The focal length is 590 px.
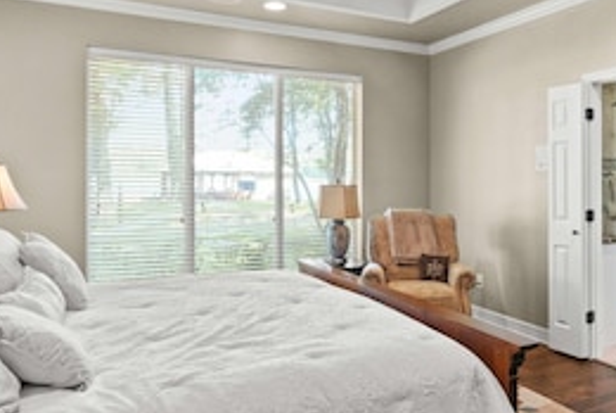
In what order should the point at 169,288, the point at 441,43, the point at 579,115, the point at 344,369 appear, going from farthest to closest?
the point at 441,43
the point at 579,115
the point at 169,288
the point at 344,369

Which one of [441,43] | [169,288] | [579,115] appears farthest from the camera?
[441,43]

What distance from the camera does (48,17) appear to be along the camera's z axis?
4.35m

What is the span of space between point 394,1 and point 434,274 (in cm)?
222

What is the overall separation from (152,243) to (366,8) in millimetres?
2455

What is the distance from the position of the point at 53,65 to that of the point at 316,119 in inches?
80.9

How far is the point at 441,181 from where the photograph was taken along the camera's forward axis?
5.51 meters

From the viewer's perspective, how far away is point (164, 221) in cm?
475

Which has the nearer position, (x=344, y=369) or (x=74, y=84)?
(x=344, y=369)

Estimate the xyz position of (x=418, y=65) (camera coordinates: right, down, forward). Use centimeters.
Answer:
(111, -139, 558)

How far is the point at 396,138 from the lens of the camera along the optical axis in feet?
18.1

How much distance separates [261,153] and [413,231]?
1.44m

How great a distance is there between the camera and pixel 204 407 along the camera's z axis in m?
1.68

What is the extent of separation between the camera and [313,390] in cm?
178

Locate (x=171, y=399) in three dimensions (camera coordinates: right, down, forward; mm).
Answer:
(-348, 513, 1707)

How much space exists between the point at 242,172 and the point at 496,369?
3.26m

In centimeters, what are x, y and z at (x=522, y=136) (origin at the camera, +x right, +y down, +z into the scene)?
(175, -57, 454)

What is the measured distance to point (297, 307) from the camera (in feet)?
8.63

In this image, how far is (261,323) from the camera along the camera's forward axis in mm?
2442

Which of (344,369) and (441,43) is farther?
(441,43)

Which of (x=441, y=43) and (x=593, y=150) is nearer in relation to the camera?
(x=593, y=150)

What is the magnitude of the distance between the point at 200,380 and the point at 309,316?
752 millimetres

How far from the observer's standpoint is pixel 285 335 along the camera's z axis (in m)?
2.28
